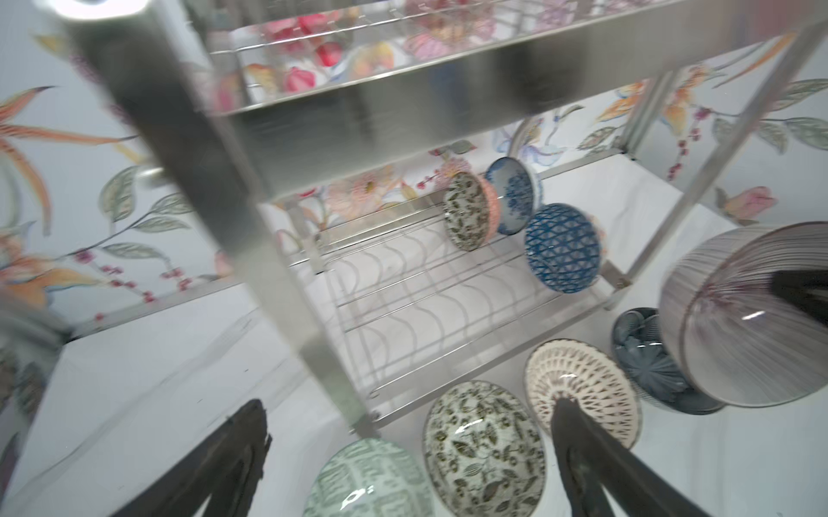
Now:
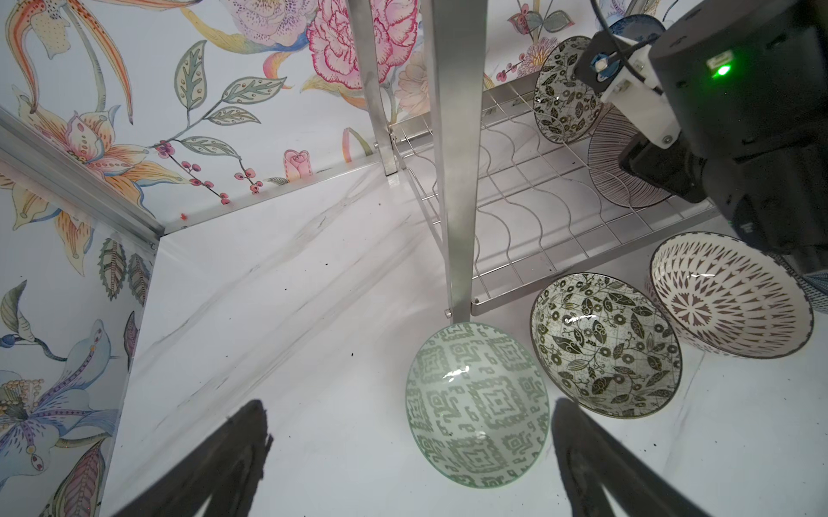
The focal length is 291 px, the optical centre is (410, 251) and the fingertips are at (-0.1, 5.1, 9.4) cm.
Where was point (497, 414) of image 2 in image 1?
out of view
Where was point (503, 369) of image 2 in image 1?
[404, 481]
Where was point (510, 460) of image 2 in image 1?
out of view
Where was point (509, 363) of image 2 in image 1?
[408, 476]
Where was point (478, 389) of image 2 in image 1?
[382, 505]
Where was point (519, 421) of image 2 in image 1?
out of view
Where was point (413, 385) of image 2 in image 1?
[312, 513]
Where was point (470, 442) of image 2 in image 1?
out of view
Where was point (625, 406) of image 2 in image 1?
[504, 516]
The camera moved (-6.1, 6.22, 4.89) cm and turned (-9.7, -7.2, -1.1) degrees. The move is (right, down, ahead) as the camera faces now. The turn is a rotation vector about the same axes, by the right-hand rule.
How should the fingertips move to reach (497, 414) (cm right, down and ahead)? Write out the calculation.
Match in image 1: out of view, so can't triangulate
Depth ≈ 28.0 cm
Right of the camera ≈ 8.4 cm
Down from the camera ≈ 14.7 cm
Offset = (right, down, depth) − fingertips = (8.4, 14.7, 28.0) − (-0.1, 5.1, 9.4) = (8.5, 9.6, 18.6) cm
Between the fingers? no
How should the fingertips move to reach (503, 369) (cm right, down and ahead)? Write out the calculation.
Match in image 1: (404, 481)
Lens distortion: small
Corrected for the turn = (404, 481) rotated by (9.7, 7.2, 1.1) degrees = (436, 411)
Shift in x = 436 − 503 = -67 px
Pixels from centre = 436 − 410 = 26 px
Depth = (focal length × move right − pixels from centre × move ahead) / shift = (291 × (-6.1) − 26 × 4.89) / (-67) = (-1775.1 − 127.14) / (-67) = -1902.24 / (-67) = 28.4 cm
Right of the camera ≈ 9.1 cm
Down from the camera ≈ 10.8 cm
Offset = (right, down, depth) − fingertips = (9.1, 10.8, 28.4) − (-0.1, 5.1, 9.4) = (9.2, 5.7, 19.0) cm
Between the fingers? no
